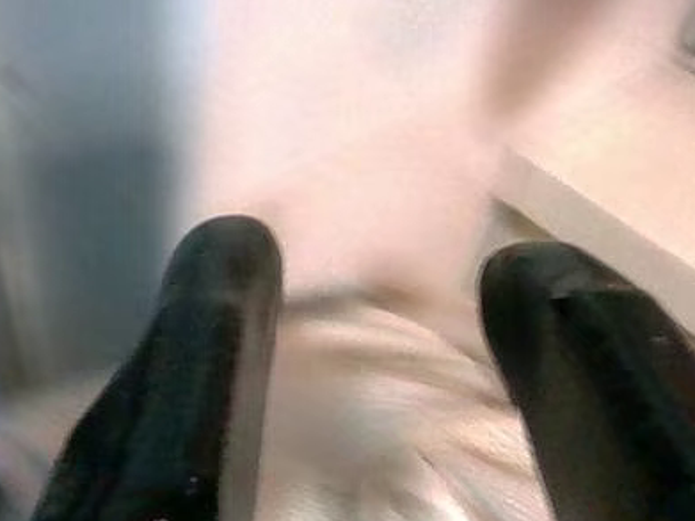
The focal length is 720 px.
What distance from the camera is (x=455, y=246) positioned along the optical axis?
38.6 cm

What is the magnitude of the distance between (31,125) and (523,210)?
0.260m

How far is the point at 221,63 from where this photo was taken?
190mm

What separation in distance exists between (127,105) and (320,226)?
95 mm

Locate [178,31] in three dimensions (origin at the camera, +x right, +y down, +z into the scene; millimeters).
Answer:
(-42, -57, 175)

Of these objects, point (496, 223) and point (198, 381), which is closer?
point (198, 381)

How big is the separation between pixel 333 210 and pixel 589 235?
180 mm

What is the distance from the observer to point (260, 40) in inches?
7.60

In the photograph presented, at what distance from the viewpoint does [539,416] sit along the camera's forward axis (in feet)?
0.272

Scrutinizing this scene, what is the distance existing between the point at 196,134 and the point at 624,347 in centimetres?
15.5

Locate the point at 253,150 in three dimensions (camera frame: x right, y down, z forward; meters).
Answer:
(-0.029, -0.034, 0.222)

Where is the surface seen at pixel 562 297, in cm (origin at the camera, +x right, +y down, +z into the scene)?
(2.4, 0.4, 8.1)

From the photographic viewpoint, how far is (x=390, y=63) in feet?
0.784

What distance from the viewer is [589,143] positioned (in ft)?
1.350

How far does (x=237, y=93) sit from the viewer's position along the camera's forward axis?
0.201m

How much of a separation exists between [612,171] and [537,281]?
1.149 ft

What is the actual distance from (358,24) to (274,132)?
0.137 ft

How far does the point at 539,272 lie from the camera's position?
0.290 ft

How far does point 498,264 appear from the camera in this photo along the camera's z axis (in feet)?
0.322
